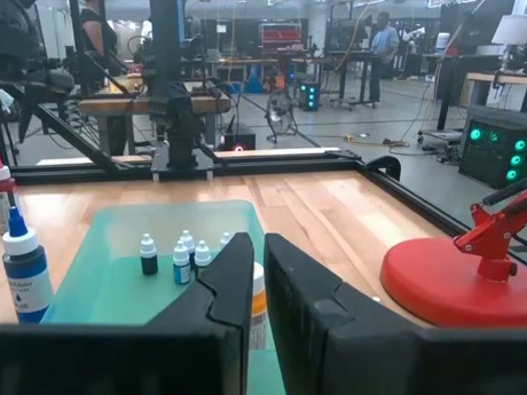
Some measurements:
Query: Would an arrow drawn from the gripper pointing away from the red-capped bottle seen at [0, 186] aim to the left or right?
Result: right
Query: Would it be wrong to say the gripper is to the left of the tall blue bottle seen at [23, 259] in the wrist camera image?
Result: yes
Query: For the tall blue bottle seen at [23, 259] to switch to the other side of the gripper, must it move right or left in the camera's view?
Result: right
